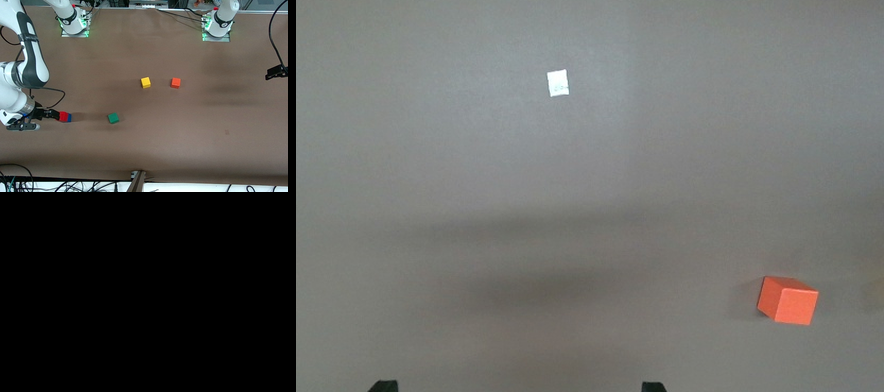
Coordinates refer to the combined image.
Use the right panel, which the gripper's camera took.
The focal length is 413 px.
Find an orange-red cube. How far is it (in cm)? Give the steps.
Position in the image: (787, 300)
Endpoints: (781, 322), (793, 279)
Size in pixels = sqrt((793 - 781)^2 + (322 - 279)^2) = 45 px
Actual size ≈ 6.3 cm
Depth = focal length * actual size / size in pixels = 413 * 6.3 / 45 = 57.8 cm
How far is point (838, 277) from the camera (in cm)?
58.7
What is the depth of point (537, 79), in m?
0.515
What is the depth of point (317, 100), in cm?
51.4
